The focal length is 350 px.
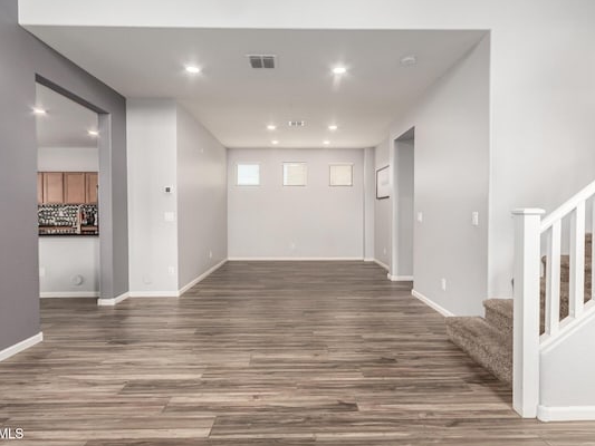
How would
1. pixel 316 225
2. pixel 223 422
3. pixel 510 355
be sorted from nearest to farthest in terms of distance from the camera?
pixel 223 422 → pixel 510 355 → pixel 316 225

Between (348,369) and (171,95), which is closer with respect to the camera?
(348,369)

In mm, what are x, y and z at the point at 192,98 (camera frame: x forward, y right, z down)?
(4714, -1408, -1673)

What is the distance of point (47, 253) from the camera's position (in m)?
4.74

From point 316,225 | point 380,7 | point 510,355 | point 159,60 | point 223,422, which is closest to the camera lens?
point 223,422

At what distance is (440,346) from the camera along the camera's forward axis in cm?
297

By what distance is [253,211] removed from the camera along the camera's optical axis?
863cm

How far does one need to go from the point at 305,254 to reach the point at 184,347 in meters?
5.77

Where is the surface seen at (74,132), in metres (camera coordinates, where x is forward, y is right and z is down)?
(6.69, -4.23, -1.73)

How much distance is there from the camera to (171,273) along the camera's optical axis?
4901mm

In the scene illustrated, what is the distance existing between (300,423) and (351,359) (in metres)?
0.91

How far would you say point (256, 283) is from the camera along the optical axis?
229 inches

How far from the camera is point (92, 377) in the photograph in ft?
8.11

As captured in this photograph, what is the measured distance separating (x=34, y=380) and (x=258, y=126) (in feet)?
16.0

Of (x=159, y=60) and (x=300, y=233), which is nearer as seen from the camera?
(x=159, y=60)

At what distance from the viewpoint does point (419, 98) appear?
181 inches

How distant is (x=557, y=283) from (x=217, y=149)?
656cm

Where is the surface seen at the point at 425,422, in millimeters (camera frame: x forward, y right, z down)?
(1910, 693, 1074)

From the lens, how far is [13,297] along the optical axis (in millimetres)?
2905

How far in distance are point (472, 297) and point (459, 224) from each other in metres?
0.72

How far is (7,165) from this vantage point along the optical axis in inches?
112

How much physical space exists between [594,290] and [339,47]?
106 inches
